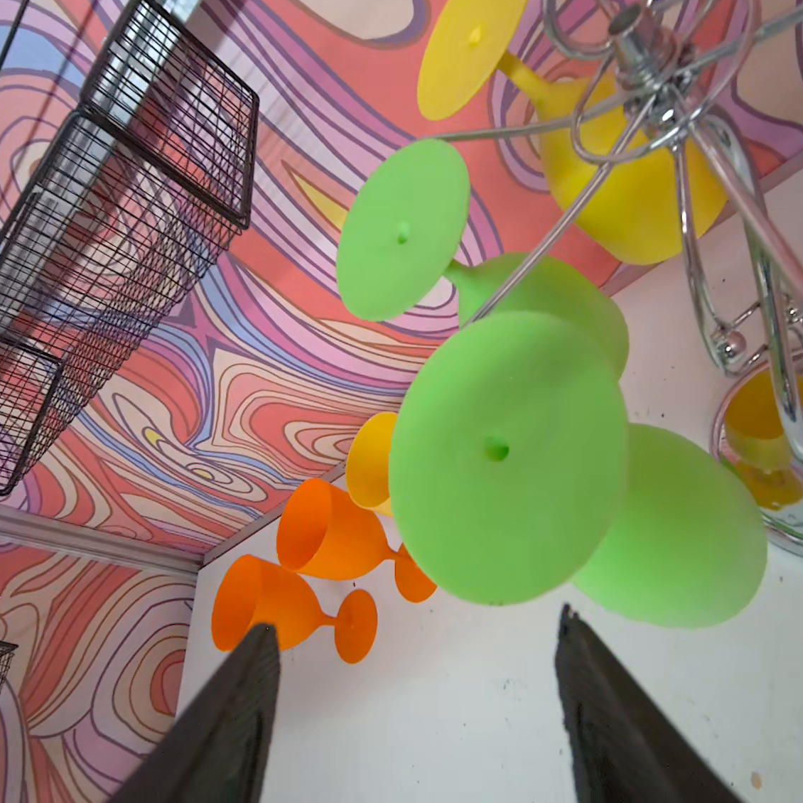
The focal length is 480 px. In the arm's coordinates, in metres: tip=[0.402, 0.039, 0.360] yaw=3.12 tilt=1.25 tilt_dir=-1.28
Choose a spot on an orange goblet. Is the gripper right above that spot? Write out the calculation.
Orange goblet: pixel (263, 594)
Going straight down, the gripper lands at: (782, 727)
Error right in the picture ≈ -0.358 m
Error up in the picture ≈ 0.109 m
Picture right, in the arm's axes = (cos(yaw), sin(yaw)) = (cos(3.12), sin(3.12)) = (-1.000, 0.022)
Picture up, in the arm's axes = (-sin(yaw), cos(yaw)) = (-0.022, -1.000)
Move = error right × picture right + error up × picture up = -0.358 × (-1.000, 0.022) + 0.109 × (-0.022, -1.000) = (0.356, -0.117) m
Goal = tip + move = (0.402, 0.039) + (0.356, -0.117) = (0.758, -0.078) m
Distance to move = √(0.356² + (-0.117)²) = 0.375 m
Lined up (within 0.02 m)? 0.375 ≥ 0.02, so no
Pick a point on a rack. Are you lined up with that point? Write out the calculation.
Rack: pixel (656, 58)
Going straight down, the gripper lands at: (782, 727)
Error right in the picture ≈ 0.088 m, ignoring height (the point only appears left of the landing spot because of the viewpoint)
Error up in the picture ≈ 0.135 m
Picture right, in the arm's axes = (cos(yaw), sin(yaw)) = (cos(3.12), sin(3.12)) = (-1.000, 0.022)
Picture up, in the arm's axes = (-sin(yaw), cos(yaw)) = (-0.022, -1.000)
Move = error right × picture right + error up × picture up = 0.088 × (-1.000, 0.022) + 0.135 × (-0.022, -1.000) = (-0.091, -0.133) m
Goal = tip + move = (0.402, 0.039) + (-0.091, -0.133) = (0.311, -0.094) m
Distance to move = √((-0.091)² + (-0.133)²) = 0.161 m
Lined up (within 0.02 m)? 0.161 ≥ 0.02, so no
